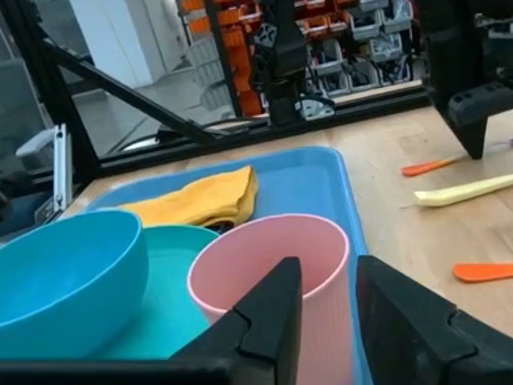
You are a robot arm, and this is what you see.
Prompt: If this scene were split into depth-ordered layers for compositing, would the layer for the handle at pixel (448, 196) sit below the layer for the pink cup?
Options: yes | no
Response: yes

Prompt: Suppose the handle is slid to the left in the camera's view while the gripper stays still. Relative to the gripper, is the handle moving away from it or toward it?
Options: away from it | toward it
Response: toward it

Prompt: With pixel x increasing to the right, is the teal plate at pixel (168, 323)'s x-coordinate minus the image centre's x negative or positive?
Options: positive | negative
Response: negative

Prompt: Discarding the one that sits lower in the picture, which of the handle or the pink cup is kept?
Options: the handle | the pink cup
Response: the handle

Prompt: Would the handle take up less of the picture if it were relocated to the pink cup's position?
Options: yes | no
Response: no

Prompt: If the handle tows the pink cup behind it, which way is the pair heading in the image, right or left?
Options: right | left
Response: right

